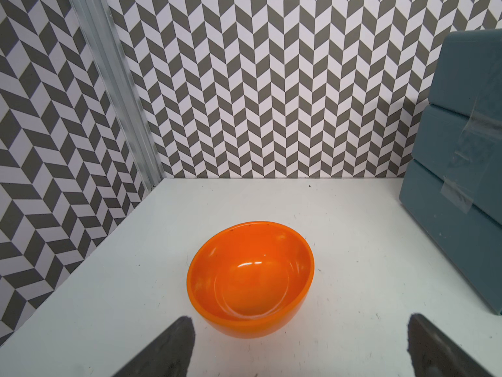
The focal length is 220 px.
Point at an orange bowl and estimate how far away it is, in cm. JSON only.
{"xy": [252, 267], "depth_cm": 26.5}
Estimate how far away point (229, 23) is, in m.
0.36
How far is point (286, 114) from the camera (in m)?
0.43
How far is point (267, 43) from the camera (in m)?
0.37
